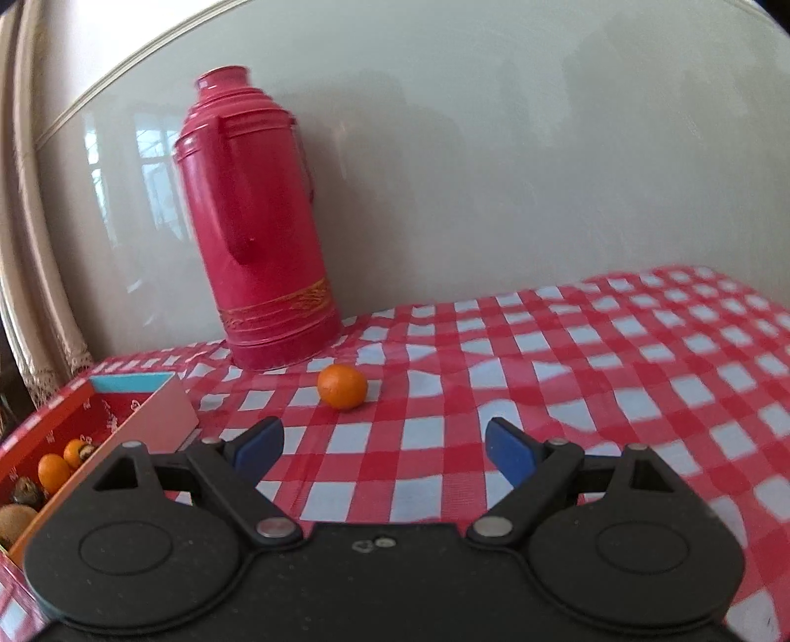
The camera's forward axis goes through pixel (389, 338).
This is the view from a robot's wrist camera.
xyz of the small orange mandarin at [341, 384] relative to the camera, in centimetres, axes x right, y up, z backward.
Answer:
(-3.2, -3.7, -26.7)
